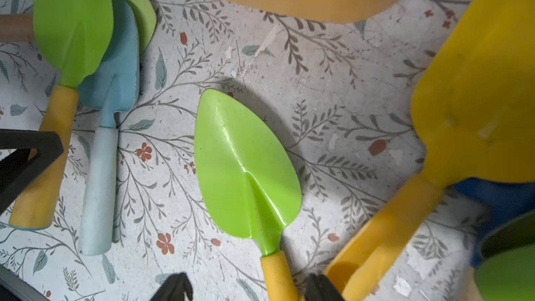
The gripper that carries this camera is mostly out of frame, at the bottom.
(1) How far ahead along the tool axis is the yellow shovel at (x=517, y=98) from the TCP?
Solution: ~5.8 cm
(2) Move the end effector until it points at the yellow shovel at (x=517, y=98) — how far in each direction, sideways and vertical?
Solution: right by 13.0 cm, then up by 5.1 cm
